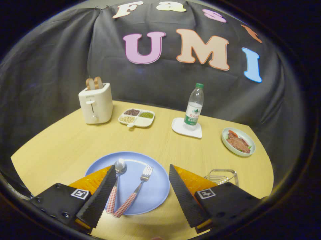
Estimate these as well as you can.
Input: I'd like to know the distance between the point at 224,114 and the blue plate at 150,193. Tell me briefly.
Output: Around 708 mm.
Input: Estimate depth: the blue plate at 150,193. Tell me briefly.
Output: 205 mm.
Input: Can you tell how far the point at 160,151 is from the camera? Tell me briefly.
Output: 352 mm from the camera.
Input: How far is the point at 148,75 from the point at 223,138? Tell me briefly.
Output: Straight line: 593 mm.
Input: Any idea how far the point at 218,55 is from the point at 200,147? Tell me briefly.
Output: Looks like 626 mm.
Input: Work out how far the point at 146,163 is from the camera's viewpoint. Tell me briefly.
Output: Approximately 288 mm.
